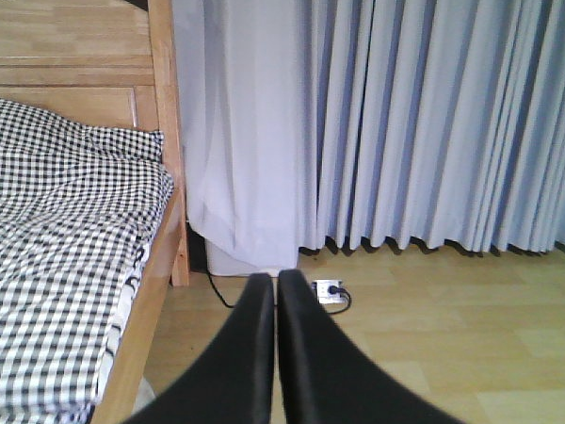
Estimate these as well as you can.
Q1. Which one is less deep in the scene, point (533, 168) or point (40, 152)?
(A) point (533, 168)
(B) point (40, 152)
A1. B

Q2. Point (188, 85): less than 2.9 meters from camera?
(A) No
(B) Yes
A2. B

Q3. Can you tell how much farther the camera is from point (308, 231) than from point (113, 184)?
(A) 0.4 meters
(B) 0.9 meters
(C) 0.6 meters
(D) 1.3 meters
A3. C

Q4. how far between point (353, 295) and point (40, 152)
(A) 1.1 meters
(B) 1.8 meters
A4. A

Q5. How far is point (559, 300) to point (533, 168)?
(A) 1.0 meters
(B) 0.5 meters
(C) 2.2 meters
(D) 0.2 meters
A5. B

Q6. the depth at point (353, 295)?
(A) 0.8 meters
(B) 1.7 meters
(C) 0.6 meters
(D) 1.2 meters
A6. B

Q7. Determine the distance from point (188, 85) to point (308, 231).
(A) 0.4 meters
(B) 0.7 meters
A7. B

